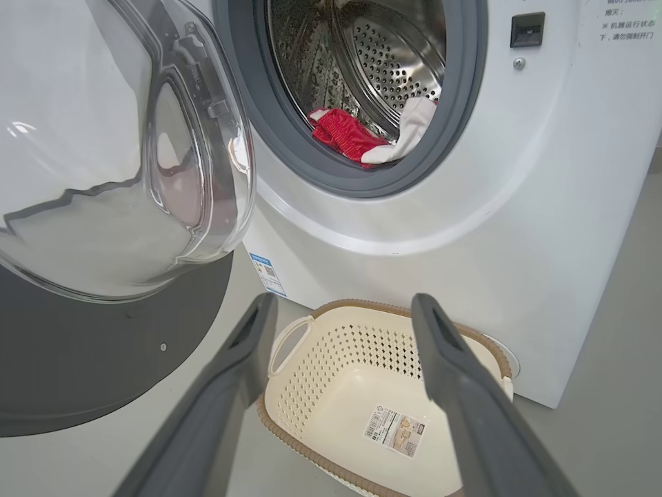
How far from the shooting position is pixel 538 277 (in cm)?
35.2

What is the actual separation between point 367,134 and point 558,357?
15.65 inches

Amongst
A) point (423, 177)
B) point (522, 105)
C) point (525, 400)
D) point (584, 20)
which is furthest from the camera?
point (525, 400)

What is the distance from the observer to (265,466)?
1.666 ft

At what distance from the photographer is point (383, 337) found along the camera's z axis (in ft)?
1.822

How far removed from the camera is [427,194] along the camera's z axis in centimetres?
40.2

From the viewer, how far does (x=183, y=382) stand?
0.663 m

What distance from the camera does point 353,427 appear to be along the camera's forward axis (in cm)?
52.2

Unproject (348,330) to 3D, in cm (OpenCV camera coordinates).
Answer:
(3.0, 14.2, 57.4)

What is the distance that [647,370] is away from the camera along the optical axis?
49.0 cm

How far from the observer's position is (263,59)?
511 mm

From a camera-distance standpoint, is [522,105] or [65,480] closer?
[522,105]

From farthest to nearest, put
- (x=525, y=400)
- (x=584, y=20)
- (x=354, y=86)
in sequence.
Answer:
(x=354, y=86)
(x=525, y=400)
(x=584, y=20)

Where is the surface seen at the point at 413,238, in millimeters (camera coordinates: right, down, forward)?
(108, -12, 448)

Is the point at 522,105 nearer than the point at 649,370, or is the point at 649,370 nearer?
the point at 522,105

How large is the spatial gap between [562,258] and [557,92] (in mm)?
153

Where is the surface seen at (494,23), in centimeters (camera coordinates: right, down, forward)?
(12.9, -17.7, 27.4)

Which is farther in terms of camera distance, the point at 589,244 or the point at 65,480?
the point at 65,480

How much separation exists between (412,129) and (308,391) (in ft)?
1.397

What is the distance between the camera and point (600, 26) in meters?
0.221

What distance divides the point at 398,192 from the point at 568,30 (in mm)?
224

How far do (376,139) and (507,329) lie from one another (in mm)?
331

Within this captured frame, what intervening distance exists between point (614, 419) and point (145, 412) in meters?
0.796
